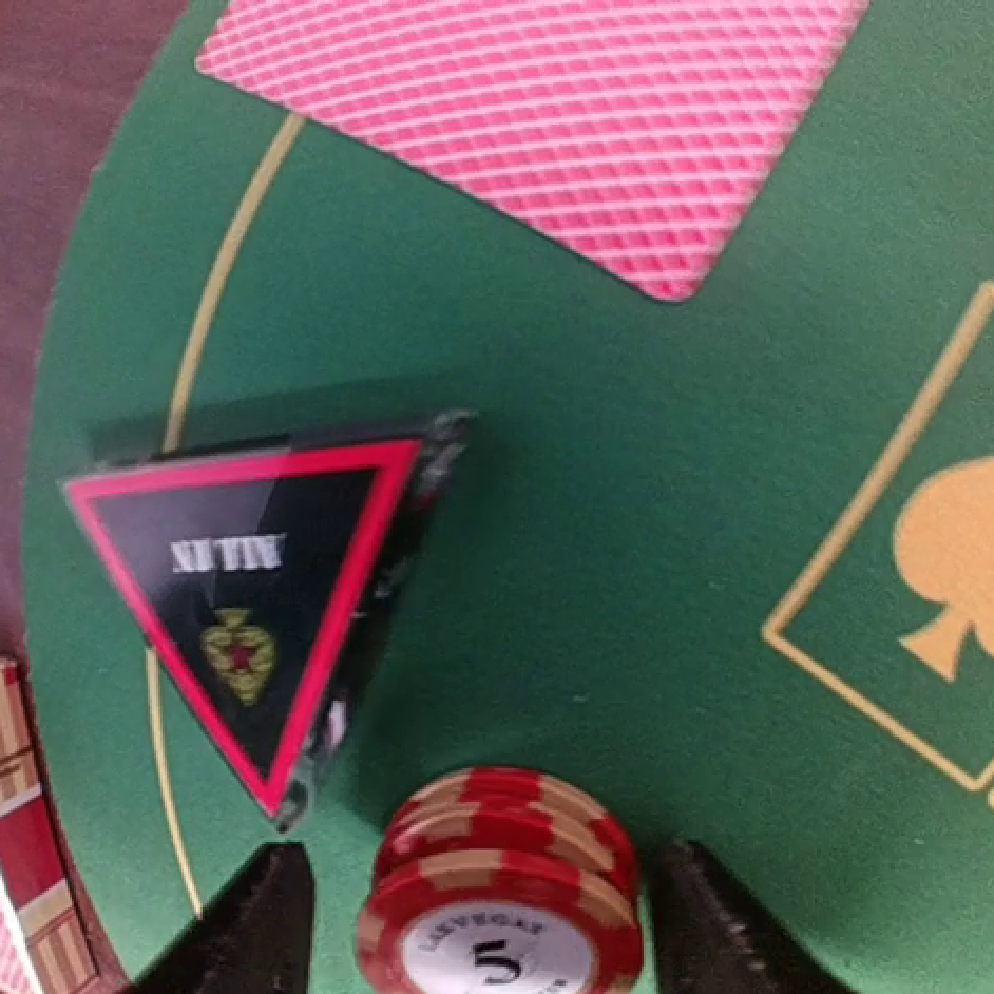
Distance from the claw tips to the pink-backed playing card near <625, 125> is estimated at 10.5 cm.
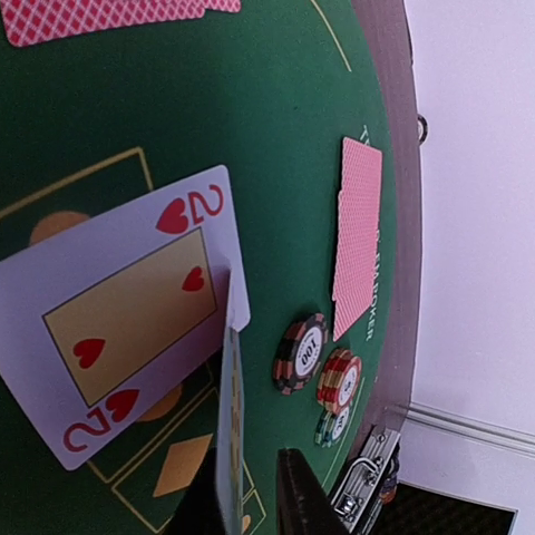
Distance from the claw tips to the outermost card near <94, 320> is estimated at 5.8 cm.
